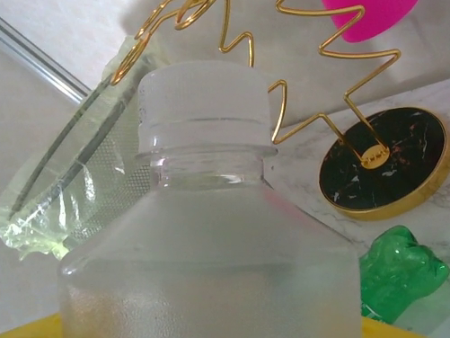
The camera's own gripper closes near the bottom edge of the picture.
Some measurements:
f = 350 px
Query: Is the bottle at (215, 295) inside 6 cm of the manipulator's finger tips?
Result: yes
